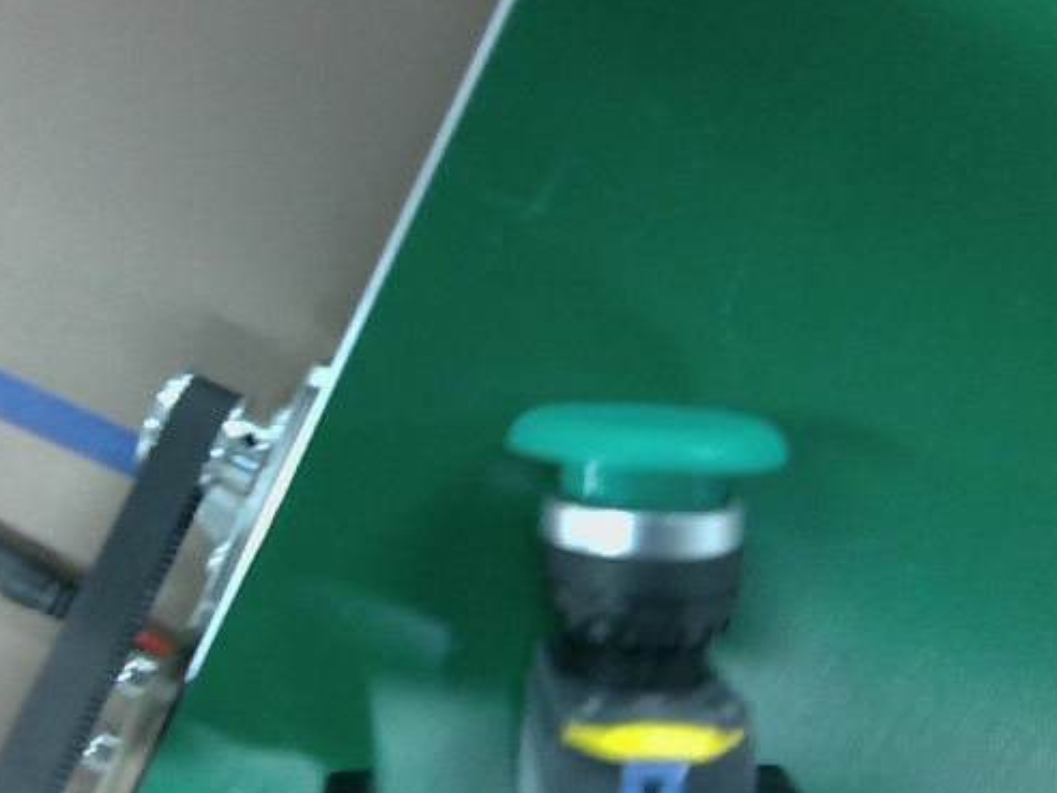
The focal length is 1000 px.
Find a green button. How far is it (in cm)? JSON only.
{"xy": [624, 454], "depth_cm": 14.6}
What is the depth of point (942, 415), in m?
0.16
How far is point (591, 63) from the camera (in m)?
0.15
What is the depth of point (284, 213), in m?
0.22
